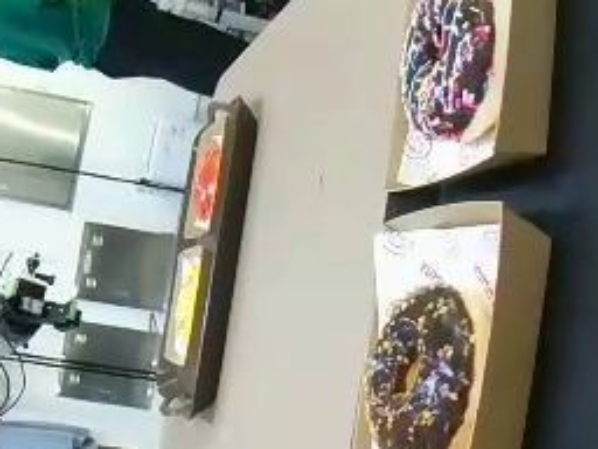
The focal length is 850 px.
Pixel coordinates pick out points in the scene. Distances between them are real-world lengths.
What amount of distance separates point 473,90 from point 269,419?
418mm

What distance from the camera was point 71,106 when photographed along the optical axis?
440.5 cm

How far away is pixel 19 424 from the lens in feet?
13.41

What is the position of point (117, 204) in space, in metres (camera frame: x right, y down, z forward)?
(-0.958, -0.110, 4.432)

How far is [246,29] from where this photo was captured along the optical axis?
331.0cm

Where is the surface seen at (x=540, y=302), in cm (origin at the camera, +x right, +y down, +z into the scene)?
(10.7, 3.4, 36.5)

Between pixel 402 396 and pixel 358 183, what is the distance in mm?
242

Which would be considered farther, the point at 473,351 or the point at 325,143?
the point at 325,143

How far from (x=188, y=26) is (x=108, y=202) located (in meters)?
1.63

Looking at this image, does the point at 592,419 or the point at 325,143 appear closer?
the point at 592,419

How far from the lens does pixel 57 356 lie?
423.7 cm

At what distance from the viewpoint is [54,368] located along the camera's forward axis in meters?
4.23

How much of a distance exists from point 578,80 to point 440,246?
105 millimetres

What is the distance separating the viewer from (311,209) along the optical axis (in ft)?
2.40

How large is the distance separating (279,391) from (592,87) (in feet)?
1.46

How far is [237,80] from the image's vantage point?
1.13 meters

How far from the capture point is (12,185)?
13.976 feet

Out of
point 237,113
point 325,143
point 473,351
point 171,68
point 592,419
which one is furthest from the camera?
point 171,68

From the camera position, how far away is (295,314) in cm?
71.7

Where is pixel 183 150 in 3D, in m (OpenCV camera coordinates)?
(-0.623, -0.403, 4.563)

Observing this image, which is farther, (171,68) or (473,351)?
(171,68)

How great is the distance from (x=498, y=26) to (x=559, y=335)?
5.77 inches

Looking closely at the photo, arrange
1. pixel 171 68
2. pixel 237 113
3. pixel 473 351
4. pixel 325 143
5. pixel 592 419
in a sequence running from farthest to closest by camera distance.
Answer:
pixel 171 68 > pixel 237 113 > pixel 325 143 > pixel 473 351 > pixel 592 419
